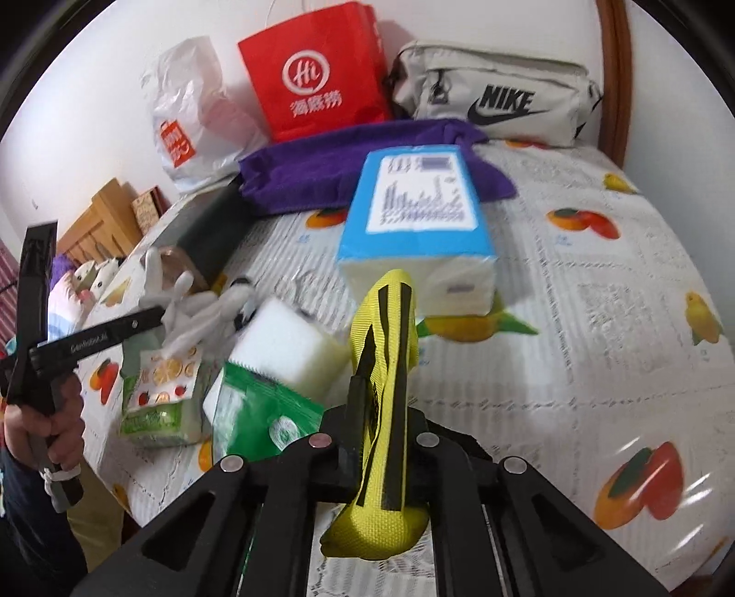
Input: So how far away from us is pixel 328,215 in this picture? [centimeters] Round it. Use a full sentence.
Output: From the viewpoint of this photo, pixel 328,215 is 29 centimeters away.
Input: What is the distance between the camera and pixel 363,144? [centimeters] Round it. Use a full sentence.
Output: From the lens, pixel 363,144 is about 41 centimeters away.
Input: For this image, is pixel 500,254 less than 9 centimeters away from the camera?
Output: Nope
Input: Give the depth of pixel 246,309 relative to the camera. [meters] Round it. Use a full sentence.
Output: The range from the camera to pixel 246,309 is 0.21 meters.
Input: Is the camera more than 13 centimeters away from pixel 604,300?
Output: Yep
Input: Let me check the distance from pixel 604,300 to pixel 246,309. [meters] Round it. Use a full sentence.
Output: The segment joining pixel 604,300 and pixel 246,309 has a length of 0.28 meters.
